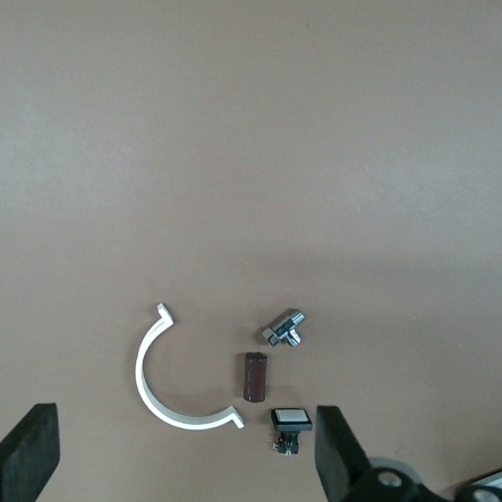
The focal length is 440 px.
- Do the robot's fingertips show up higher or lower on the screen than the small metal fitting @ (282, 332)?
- lower
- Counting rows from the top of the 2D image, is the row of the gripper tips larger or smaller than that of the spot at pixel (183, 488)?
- smaller
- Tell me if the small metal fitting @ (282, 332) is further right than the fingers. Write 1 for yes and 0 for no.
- 1
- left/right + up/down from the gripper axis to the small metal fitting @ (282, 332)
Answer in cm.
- right 10.0 centimeters, down 6.4 centimeters
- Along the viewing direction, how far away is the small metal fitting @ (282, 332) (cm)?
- 58.0 centimeters
